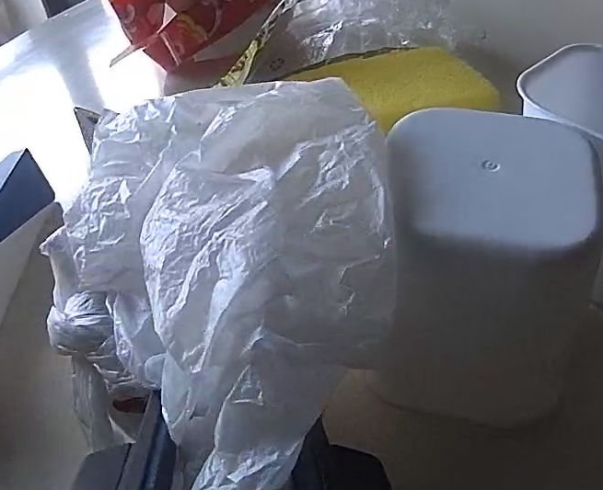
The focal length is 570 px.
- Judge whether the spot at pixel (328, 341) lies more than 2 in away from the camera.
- Yes.
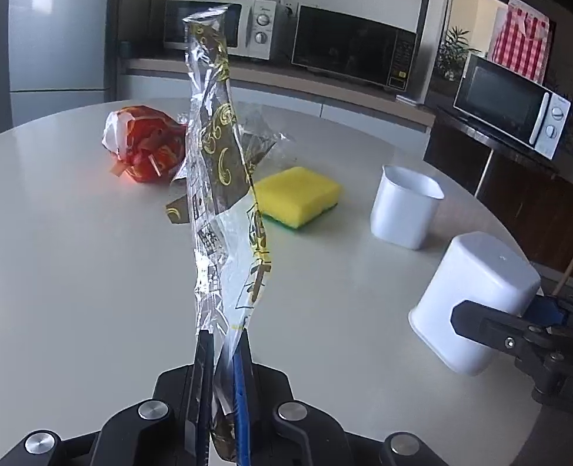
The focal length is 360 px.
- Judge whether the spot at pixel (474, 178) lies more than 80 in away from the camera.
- No.
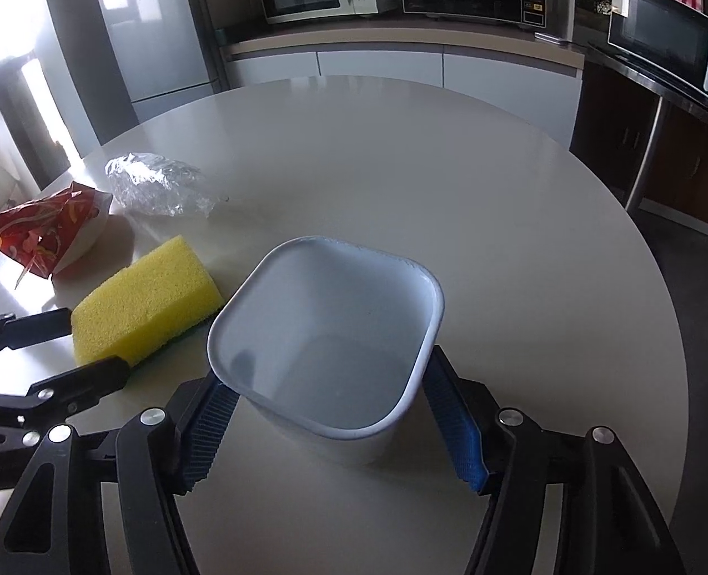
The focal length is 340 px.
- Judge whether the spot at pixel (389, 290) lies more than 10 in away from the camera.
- No.
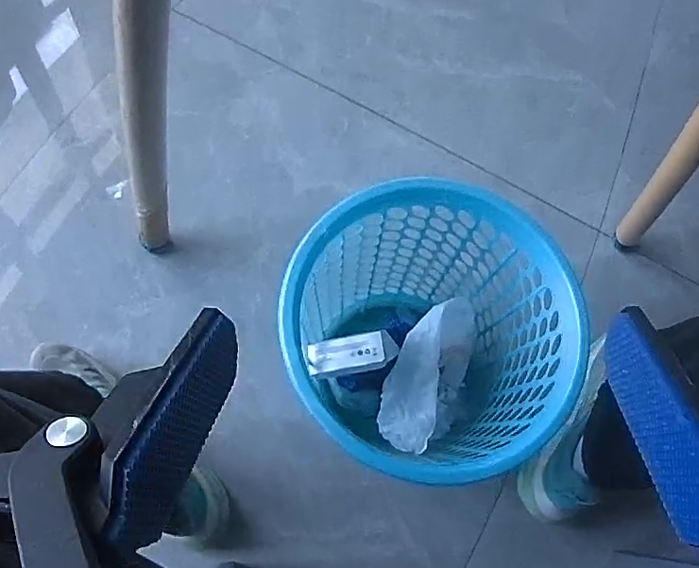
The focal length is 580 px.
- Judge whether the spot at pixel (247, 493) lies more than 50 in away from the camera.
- No.
